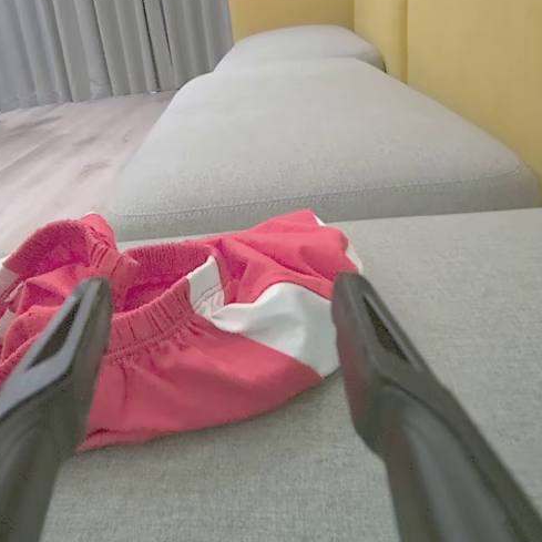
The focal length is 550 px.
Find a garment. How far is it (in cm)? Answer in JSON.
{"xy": [221, 347], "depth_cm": 24.0}
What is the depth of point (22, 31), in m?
3.676
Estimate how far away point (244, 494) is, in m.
0.219
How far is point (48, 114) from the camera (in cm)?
349.4
